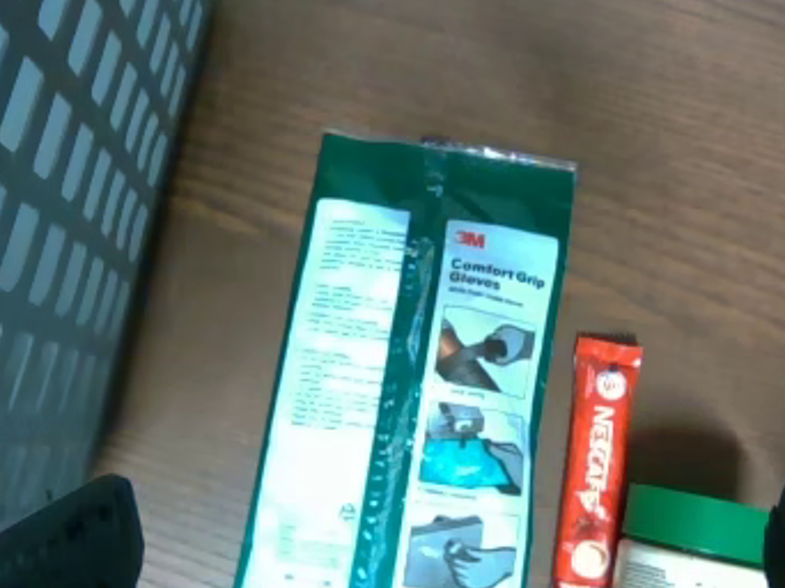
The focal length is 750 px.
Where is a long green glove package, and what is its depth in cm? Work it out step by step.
Pixel: (379, 579)
Endpoints: (273, 399), (535, 429)
Span in pixels = sqrt((535 - 273)**2 + (429 - 399)**2) = 264 px
True span ~ 12.9 cm
Distance from the camera = focal length * true span / span in pixels = 750 * 12.9 / 264 = 36.6 cm
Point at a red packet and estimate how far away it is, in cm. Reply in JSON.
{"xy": [609, 359], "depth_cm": 38.2}
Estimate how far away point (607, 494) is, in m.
0.36
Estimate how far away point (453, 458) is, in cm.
35.6
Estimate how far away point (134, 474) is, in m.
0.36
